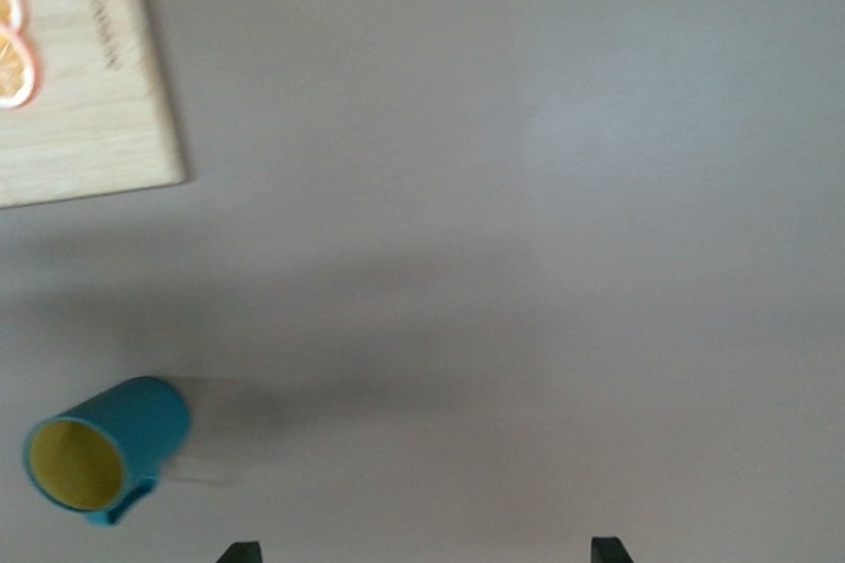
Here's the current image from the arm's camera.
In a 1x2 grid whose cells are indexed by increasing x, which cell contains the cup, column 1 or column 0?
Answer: column 0
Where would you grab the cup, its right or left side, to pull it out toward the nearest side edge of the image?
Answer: left
